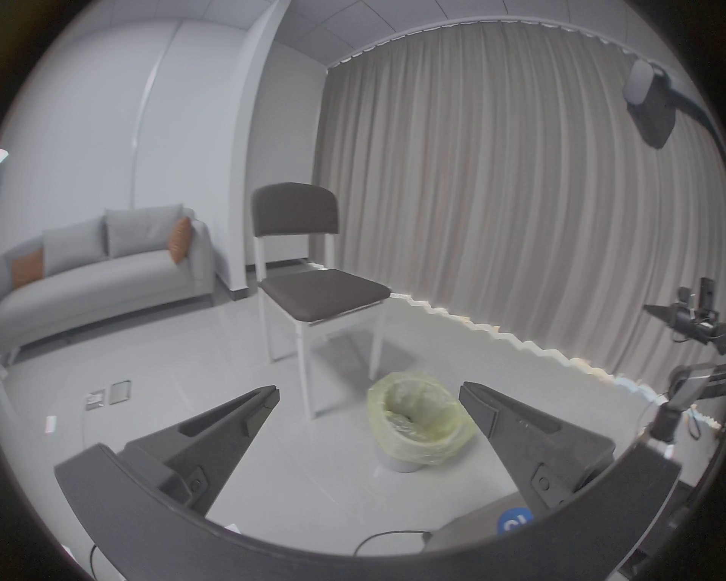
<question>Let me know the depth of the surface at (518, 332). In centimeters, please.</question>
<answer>122.2</answer>
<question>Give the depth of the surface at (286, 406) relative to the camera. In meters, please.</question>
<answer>0.658</answer>
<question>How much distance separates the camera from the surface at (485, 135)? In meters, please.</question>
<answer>1.049</answer>
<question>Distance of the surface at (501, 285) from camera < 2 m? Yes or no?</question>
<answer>yes</answer>
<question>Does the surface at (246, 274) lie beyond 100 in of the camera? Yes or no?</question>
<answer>no</answer>
